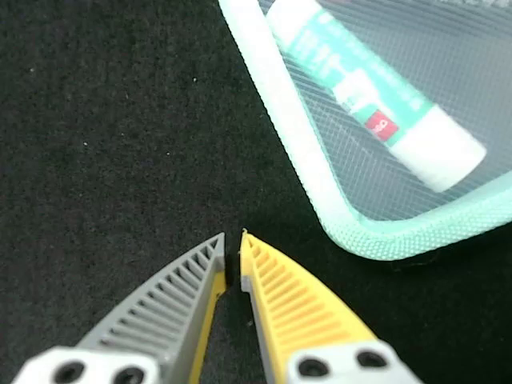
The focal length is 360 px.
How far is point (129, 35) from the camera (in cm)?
17.8
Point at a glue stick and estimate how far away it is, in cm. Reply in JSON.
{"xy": [422, 136], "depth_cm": 14.3}
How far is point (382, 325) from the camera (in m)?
0.143
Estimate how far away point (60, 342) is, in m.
0.168
